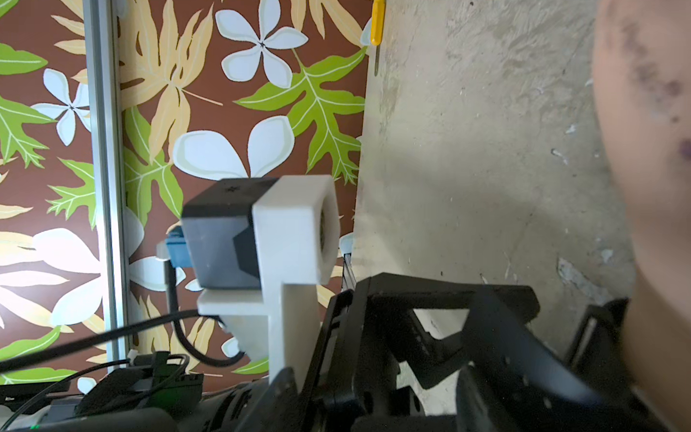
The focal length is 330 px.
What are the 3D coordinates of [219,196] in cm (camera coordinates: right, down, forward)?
(-4.2, -0.6, 11.5)

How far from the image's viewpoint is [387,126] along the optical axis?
0.429m

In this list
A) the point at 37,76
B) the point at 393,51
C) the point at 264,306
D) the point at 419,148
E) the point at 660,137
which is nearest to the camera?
the point at 660,137

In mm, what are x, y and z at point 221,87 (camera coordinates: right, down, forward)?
(-210, -208, 573)

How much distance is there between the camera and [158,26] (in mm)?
534

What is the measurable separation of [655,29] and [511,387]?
8.5 cm

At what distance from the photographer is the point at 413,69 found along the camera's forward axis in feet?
1.107

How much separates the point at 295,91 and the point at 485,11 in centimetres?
43.3

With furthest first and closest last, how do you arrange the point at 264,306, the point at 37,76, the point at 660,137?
the point at 37,76
the point at 264,306
the point at 660,137

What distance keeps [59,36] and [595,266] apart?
71.2cm

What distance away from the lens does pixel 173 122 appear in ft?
1.894

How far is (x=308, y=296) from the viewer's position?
0.140 m

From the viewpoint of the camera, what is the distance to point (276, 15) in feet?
1.818

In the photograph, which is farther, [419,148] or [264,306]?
[419,148]

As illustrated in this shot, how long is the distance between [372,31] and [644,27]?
45.7 cm

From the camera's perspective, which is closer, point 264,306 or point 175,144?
point 264,306

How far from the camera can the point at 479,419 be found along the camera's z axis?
0.073 m

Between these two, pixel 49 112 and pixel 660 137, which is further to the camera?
pixel 49 112

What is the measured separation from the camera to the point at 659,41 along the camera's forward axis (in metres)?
0.063

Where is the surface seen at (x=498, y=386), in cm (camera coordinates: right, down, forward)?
(4.2, 4.3, 8.8)

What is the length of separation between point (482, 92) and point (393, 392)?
181mm

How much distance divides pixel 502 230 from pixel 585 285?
60 mm

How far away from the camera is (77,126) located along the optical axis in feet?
1.826
